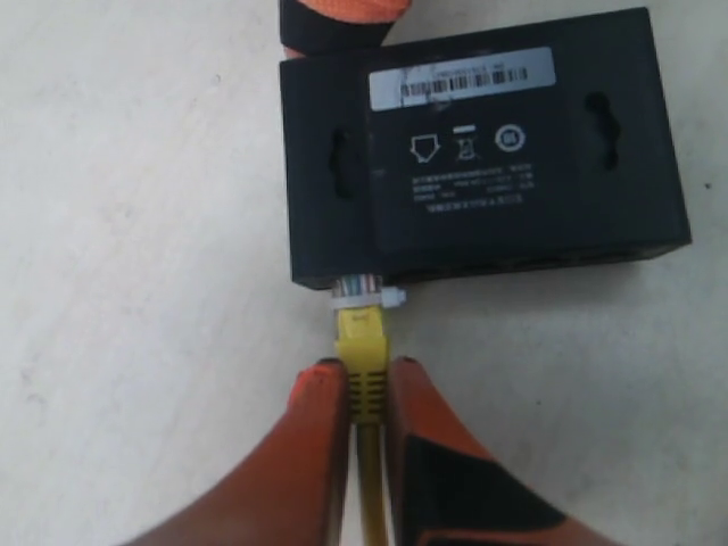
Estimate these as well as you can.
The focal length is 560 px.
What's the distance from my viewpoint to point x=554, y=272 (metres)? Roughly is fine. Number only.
0.14
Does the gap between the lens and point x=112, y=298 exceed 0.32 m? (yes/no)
No
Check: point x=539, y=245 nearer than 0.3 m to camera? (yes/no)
Yes
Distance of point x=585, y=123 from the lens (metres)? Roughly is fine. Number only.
0.12
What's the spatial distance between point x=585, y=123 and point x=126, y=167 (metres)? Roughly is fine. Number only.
0.12
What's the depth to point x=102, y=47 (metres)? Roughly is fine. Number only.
0.18
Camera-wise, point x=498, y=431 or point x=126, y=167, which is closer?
point x=498, y=431
